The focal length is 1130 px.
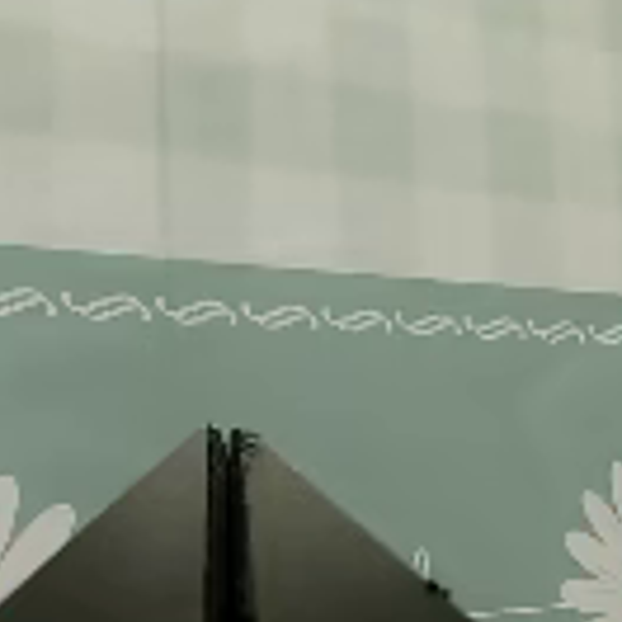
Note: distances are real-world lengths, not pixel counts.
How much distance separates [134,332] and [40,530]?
74 mm

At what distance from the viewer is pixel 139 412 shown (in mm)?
383

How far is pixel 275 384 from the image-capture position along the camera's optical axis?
41.4cm

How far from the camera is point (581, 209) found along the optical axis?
1.689 ft

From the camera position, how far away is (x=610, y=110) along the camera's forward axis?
536 mm

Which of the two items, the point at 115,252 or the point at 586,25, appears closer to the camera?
the point at 115,252

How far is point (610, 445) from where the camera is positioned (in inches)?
19.70

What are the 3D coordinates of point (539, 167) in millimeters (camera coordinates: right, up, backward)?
(100, 63, -505)

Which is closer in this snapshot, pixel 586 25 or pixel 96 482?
pixel 96 482

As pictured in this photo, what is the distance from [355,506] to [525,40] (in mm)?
228

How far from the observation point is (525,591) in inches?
18.16

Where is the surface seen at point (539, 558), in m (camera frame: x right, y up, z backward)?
(0.093, -0.101, -0.468)

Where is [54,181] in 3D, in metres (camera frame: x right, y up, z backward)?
(-0.087, 0.044, -0.379)

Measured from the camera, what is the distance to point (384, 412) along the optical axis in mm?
438

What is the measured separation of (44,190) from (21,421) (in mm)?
78

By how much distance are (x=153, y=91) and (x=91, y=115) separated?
2.7 cm

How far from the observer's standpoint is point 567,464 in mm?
485

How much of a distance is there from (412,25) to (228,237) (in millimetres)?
135

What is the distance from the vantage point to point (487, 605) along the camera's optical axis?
0.450m

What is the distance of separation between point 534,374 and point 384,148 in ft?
0.379
